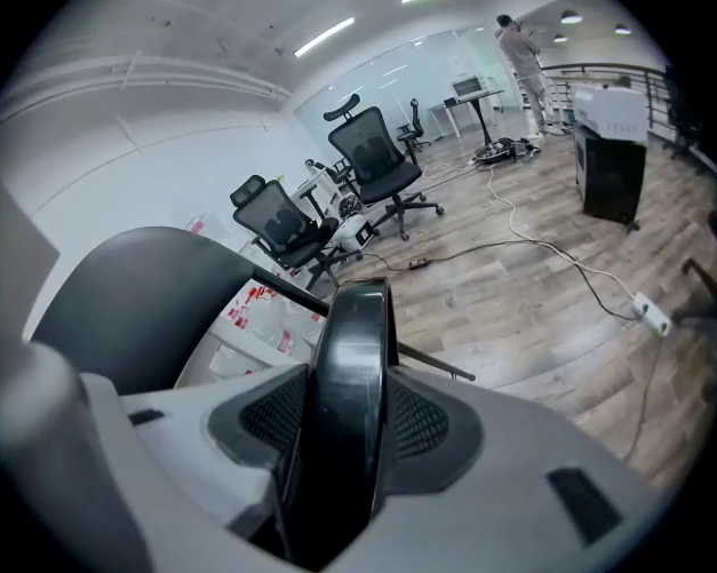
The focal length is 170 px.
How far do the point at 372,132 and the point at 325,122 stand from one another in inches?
135.23

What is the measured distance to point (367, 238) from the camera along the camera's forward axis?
1.673 metres

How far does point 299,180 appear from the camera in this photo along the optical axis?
9.350 feet

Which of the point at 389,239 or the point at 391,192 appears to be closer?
the point at 391,192

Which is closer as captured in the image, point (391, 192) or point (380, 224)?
point (391, 192)

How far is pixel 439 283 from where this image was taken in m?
0.959

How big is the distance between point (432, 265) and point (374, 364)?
1091 mm

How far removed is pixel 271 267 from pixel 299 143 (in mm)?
3691

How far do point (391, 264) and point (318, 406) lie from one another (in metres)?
1.252

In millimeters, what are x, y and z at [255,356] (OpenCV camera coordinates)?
(-276, 191, 405)

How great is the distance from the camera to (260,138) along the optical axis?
2104mm

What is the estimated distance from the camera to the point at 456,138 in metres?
2.584

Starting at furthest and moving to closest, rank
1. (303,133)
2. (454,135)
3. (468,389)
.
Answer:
(303,133)
(454,135)
(468,389)

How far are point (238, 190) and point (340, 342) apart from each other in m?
1.813

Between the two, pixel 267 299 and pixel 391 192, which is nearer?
pixel 267 299

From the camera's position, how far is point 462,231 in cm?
110.6

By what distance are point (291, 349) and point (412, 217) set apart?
1514 millimetres

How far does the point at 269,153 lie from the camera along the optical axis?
2231mm

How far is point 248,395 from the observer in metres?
0.060

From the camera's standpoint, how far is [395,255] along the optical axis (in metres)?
1.336

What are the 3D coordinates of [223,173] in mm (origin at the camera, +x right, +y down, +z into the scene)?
(-1504, -1288, 1405)

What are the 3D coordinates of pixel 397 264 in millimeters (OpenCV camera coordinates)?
(287, -160, 1260)

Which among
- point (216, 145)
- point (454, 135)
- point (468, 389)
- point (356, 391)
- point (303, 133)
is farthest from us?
point (303, 133)
